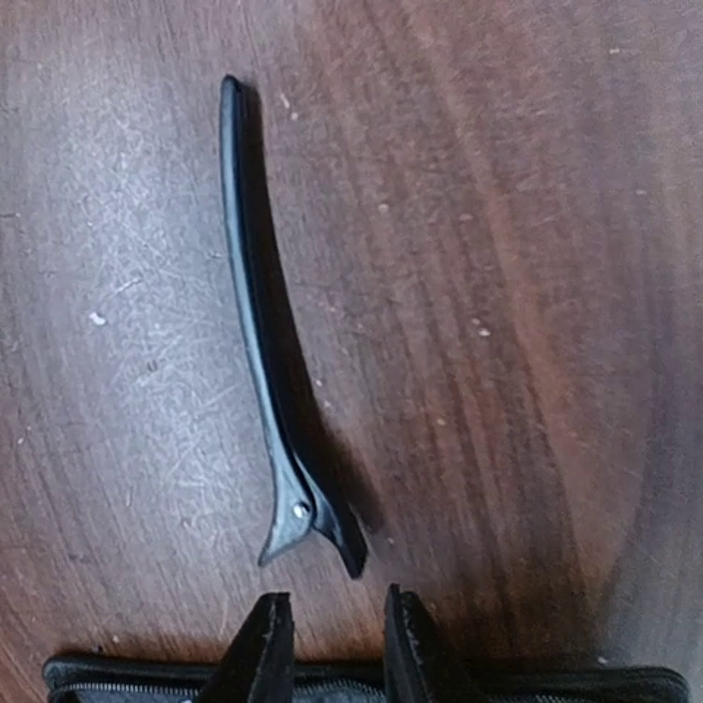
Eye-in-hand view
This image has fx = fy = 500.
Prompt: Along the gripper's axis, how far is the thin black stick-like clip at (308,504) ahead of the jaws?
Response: Roughly 0.029 m

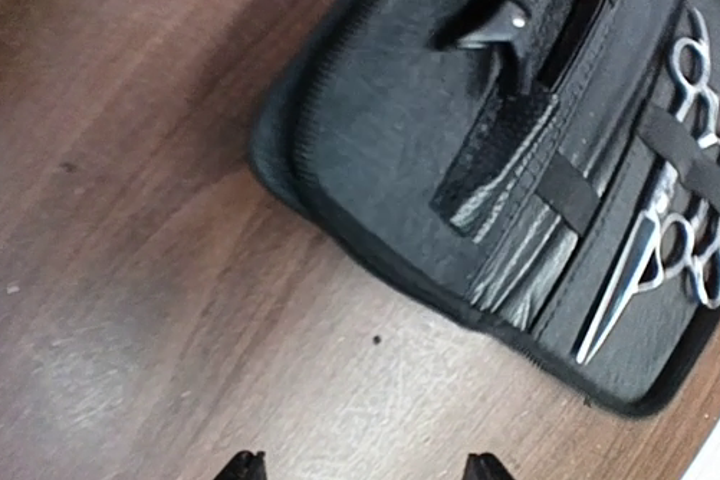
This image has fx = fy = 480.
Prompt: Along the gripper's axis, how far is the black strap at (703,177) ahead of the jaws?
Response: Roughly 0.111 m

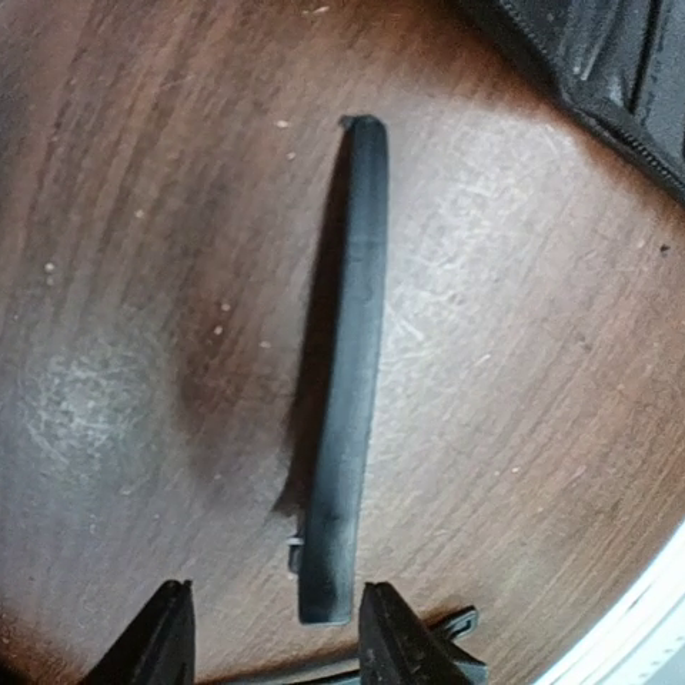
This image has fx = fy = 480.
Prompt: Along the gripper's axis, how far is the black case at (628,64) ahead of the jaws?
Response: Roughly 0.040 m

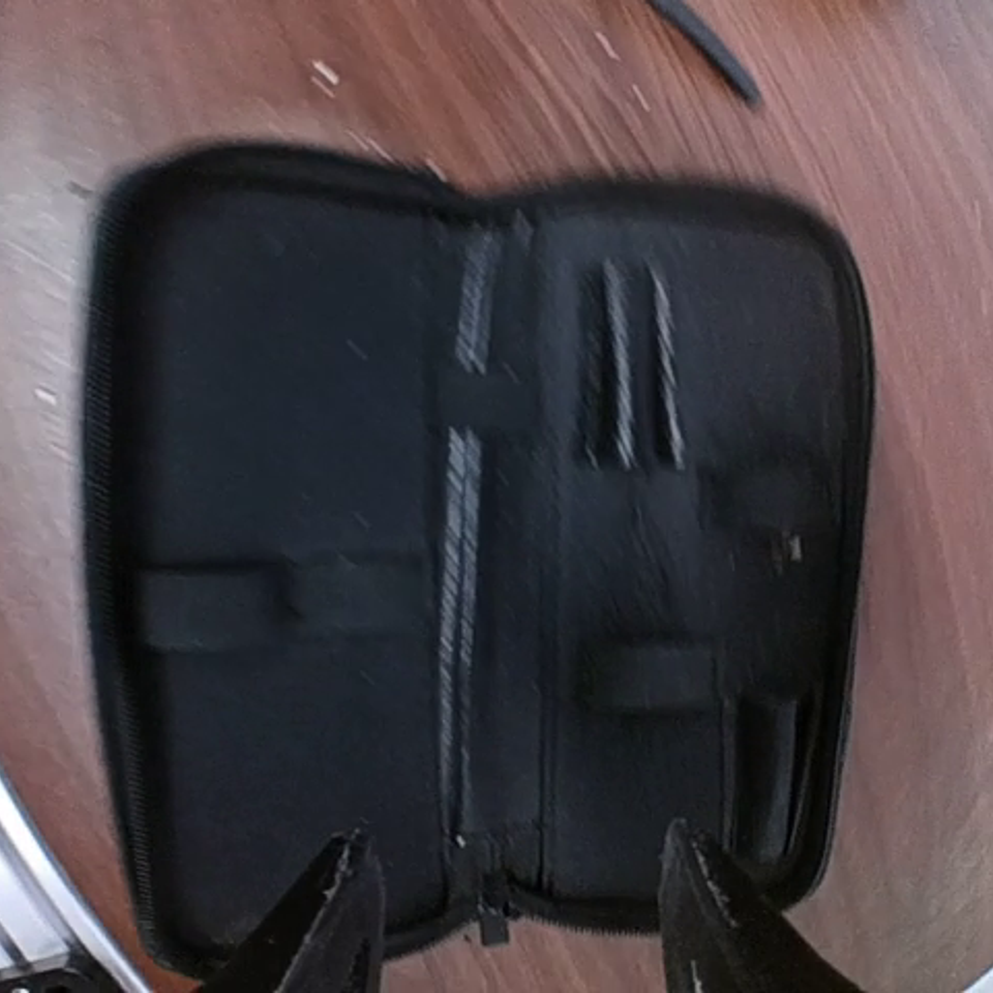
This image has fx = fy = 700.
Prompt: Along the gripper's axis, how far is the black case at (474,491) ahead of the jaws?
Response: Roughly 0.106 m

